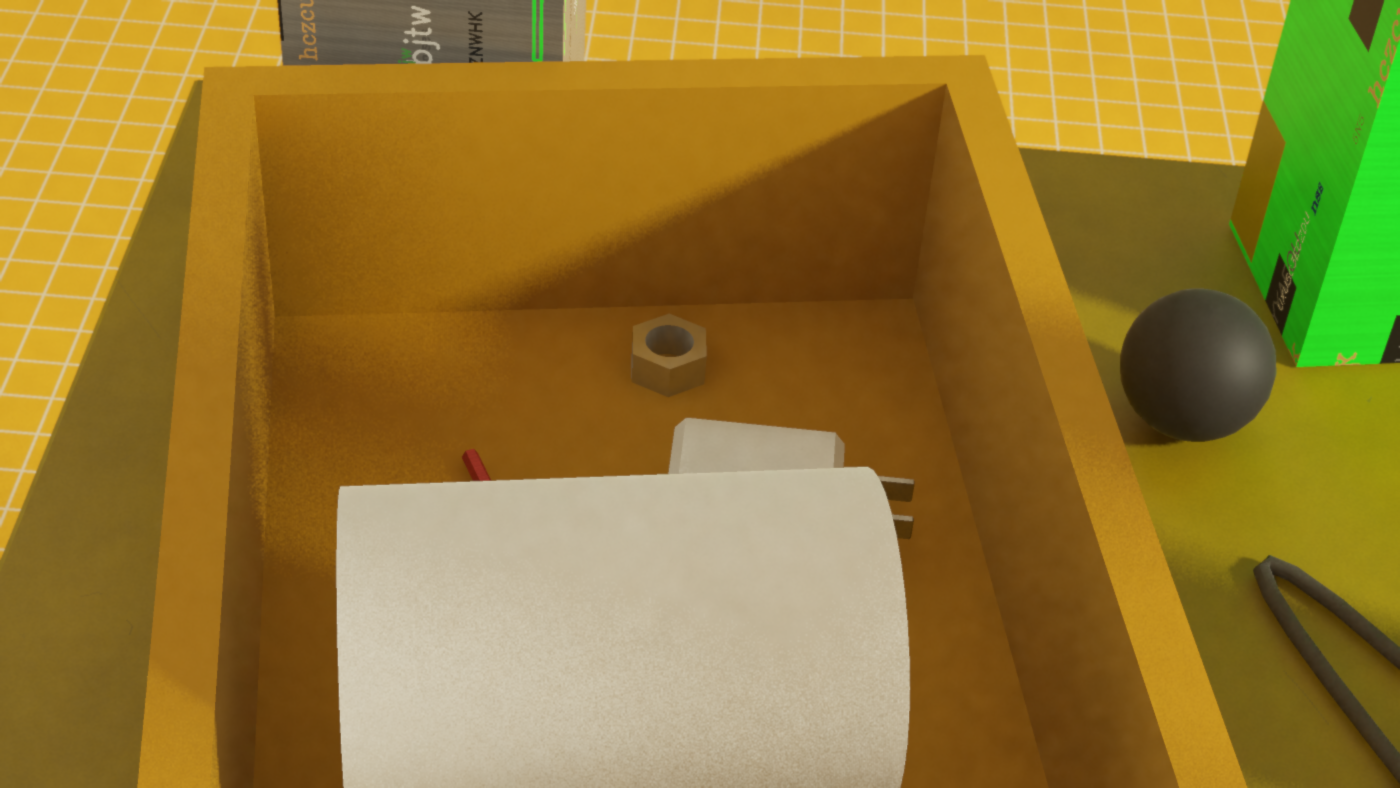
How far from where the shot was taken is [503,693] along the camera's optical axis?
0.40 metres

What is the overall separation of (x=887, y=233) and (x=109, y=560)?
8.68 inches

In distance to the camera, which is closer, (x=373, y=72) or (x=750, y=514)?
(x=750, y=514)

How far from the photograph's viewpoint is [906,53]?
7.495ft

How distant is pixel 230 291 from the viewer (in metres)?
0.50

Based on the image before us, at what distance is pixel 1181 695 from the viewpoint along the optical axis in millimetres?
425

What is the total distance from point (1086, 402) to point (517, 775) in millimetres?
156

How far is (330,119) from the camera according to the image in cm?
56.0

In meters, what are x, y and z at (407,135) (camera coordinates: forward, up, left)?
(0.565, 0.065, 0.074)

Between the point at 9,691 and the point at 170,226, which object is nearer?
the point at 9,691

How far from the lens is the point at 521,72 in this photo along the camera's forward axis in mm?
566

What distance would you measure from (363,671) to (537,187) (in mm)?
211

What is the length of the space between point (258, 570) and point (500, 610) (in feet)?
0.44

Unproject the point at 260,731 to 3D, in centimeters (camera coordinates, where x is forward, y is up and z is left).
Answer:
(49.7, -7.5, 9.8)

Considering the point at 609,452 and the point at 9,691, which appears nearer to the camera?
the point at 9,691

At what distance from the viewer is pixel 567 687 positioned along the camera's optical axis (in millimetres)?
402

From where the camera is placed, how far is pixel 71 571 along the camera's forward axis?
53.3 centimetres

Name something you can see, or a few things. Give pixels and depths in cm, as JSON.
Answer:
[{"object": "mug", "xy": [623, 632], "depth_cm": 40.4}]
